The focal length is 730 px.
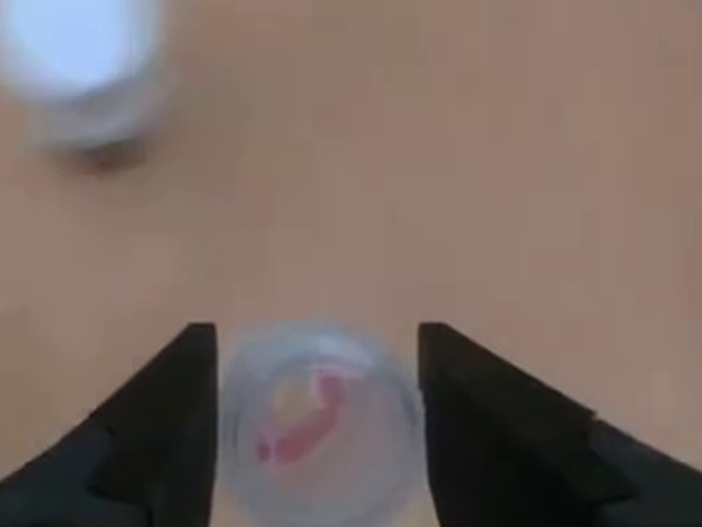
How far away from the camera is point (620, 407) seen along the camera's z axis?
22.5 centimetres

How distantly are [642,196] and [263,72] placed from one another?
0.120m

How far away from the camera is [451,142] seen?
8.83 inches

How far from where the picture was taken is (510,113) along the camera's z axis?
0.754 ft

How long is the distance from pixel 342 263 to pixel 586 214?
7.6 centimetres

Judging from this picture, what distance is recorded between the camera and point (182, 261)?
201 mm

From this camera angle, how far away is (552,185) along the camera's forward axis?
0.230 m

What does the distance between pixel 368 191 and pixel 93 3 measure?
0.100 m

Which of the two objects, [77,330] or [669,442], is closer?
[77,330]

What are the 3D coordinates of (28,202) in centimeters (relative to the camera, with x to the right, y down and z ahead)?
(-9.1, -1.7, 19.4)

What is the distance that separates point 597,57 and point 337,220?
9.9 centimetres

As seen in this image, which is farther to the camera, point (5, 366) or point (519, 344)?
point (519, 344)

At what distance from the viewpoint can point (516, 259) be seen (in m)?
0.224

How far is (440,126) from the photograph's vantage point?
22.4cm

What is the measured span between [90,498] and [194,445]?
0.073 ft

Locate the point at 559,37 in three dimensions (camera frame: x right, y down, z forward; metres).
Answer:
(0.063, -0.070, 0.237)

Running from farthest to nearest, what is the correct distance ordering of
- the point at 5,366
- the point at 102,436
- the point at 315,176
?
the point at 315,176
the point at 5,366
the point at 102,436

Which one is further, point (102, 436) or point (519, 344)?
point (519, 344)

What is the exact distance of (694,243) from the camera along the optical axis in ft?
0.778

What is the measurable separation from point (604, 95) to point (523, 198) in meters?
0.043

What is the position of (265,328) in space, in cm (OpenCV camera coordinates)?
(-2.4, 1.8, 20.4)

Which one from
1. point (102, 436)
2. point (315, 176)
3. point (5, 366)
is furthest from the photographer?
point (315, 176)

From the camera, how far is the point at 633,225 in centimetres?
23.4
